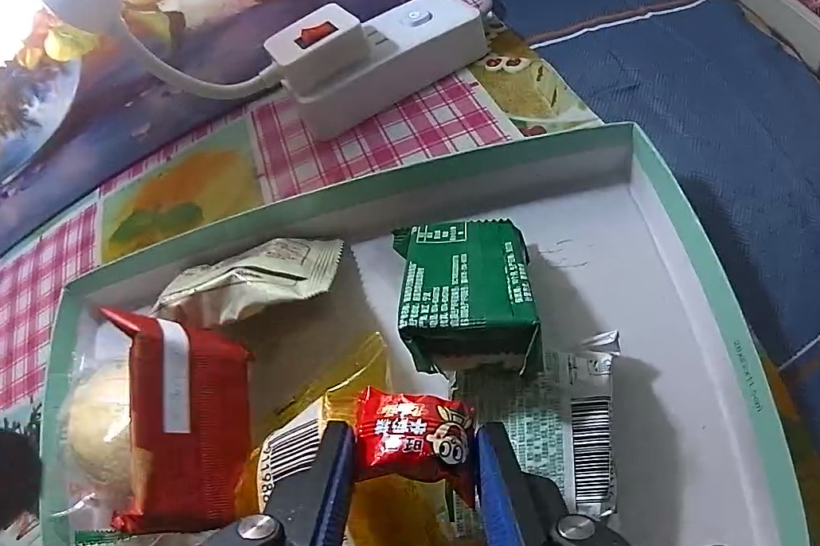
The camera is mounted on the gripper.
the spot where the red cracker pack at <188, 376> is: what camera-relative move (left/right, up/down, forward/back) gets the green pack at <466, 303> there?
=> 0.087 m to the left; 0.023 m down; 0.001 m forward
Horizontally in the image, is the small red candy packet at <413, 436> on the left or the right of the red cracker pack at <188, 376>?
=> right
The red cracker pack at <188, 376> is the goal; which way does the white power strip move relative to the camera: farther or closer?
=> closer
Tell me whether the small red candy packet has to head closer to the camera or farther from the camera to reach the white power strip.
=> farther
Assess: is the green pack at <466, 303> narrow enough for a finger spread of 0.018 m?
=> no
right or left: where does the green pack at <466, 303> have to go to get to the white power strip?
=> left
